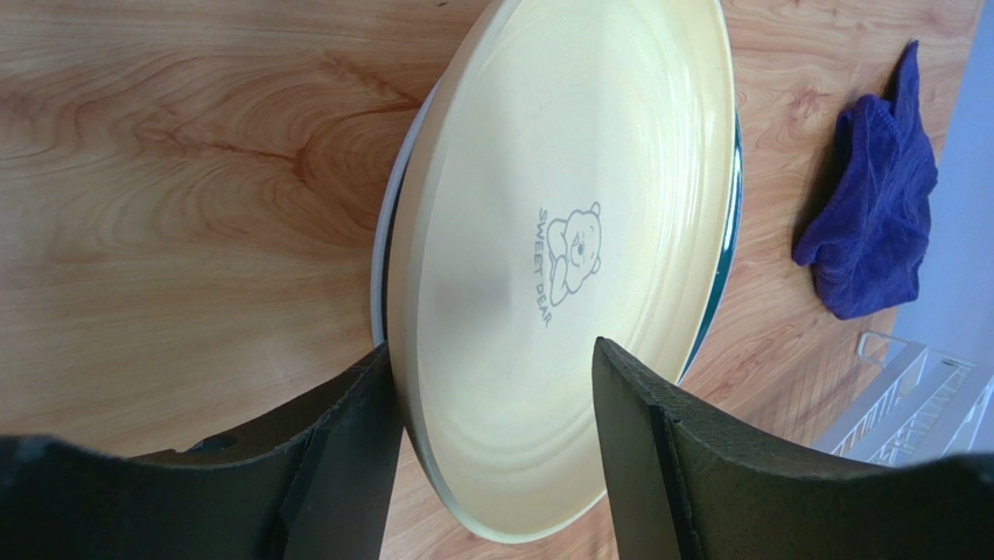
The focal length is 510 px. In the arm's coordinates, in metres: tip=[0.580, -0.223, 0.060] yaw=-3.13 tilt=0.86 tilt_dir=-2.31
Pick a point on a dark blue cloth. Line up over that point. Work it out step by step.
Dark blue cloth: at (865, 239)
Where the gripper would land: (426, 308)
Error right in the picture ≈ 0.324 m
Error up in the picture ≈ -0.007 m (measured parallel to the ground, though from here the point appears above the landing spot)
Picture right, in the arm's axes = (cos(yaw), sin(yaw)) = (cos(-3.13), sin(-3.13)) = (-1.000, -0.012)
Picture up, in the arm's axes = (-sin(yaw), cos(yaw)) = (0.012, -1.000)
Move = error right × picture right + error up × picture up = 0.324 × (-1.000, -0.012) + (-0.007) × (0.012, -1.000) = (-0.324, 0.003) m
New position = tip + move = (0.580, -0.223) + (-0.324, 0.003) = (0.256, -0.220) m
Distance to move = √((-0.324)² + 0.003²) = 0.324 m
Already lined up (within 0.02 m)? 0.324 ≥ 0.02, so no
